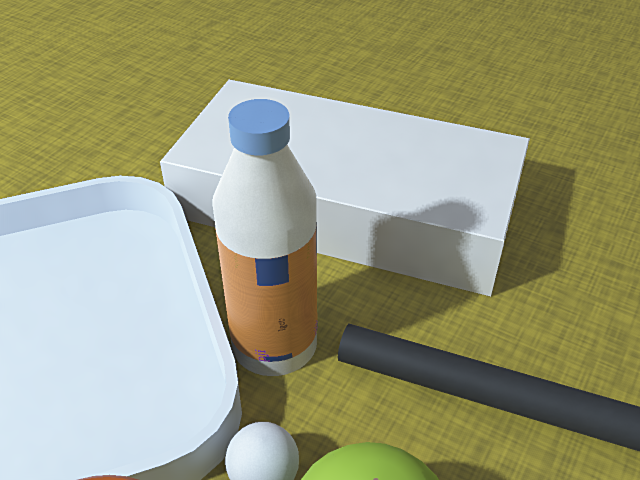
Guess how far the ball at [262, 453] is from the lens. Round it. around 38 cm
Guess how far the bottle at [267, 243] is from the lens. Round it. around 38 cm
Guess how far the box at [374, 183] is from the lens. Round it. around 51 cm
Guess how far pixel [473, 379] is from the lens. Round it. around 43 cm
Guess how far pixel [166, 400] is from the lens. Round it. around 44 cm
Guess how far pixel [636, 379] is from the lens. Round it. around 46 cm
